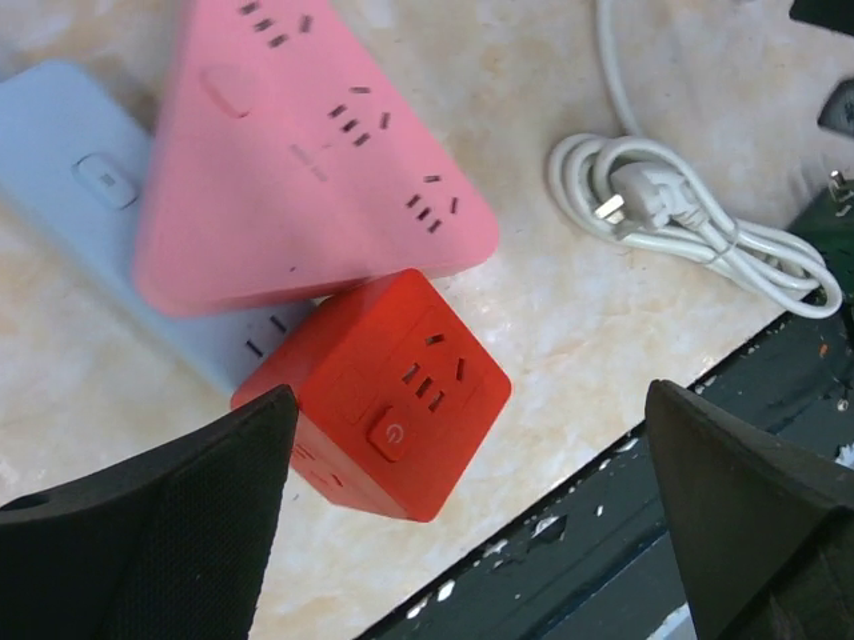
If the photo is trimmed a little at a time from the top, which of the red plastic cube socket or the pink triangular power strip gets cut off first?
The pink triangular power strip
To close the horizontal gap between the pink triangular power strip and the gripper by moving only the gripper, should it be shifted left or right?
Left
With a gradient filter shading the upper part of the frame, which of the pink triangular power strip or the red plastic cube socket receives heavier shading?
The pink triangular power strip
